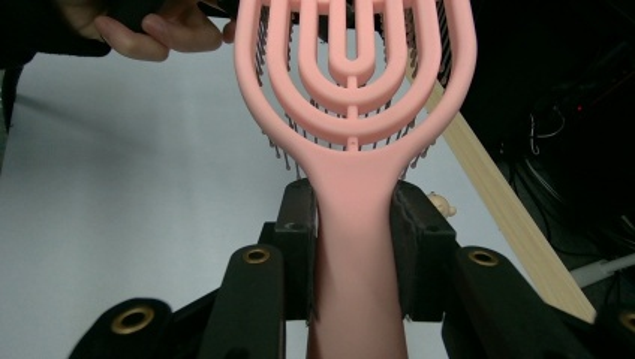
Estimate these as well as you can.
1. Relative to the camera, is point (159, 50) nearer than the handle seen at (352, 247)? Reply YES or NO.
NO
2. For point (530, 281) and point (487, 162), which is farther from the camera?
Point (487, 162)
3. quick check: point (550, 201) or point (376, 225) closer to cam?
Point (376, 225)
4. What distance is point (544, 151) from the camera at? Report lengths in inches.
Around 62.3 in
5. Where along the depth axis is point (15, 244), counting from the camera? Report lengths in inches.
Around 10.0 in
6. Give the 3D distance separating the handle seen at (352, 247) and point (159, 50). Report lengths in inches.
Around 7.5 in
